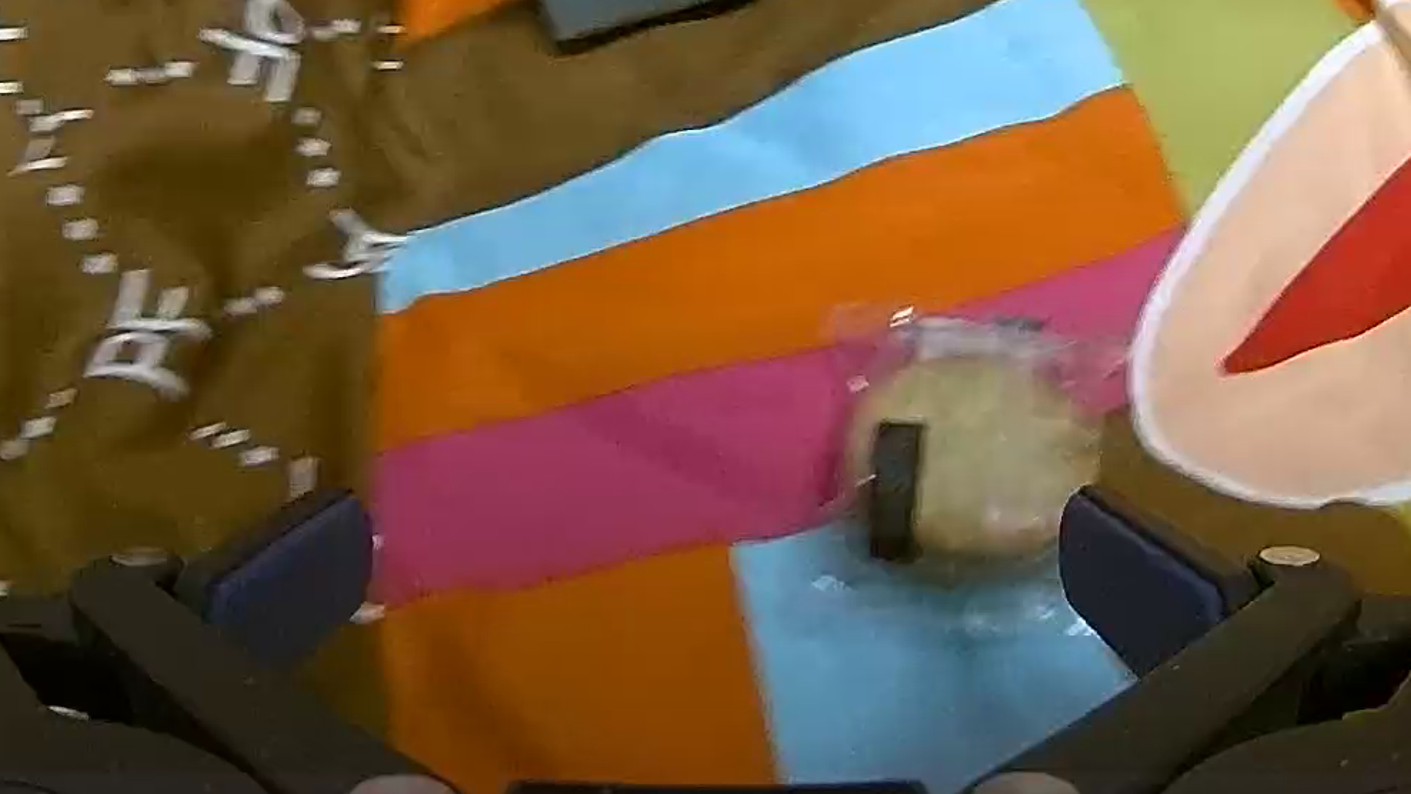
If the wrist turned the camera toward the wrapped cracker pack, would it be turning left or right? right
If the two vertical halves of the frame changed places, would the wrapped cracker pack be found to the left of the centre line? yes
